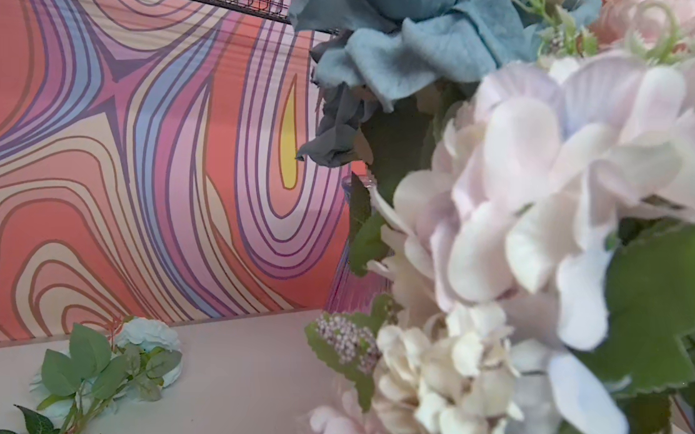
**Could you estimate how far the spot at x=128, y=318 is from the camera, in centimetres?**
around 56.1 centimetres

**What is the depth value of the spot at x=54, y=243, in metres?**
around 0.497 metres

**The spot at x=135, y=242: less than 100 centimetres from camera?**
yep

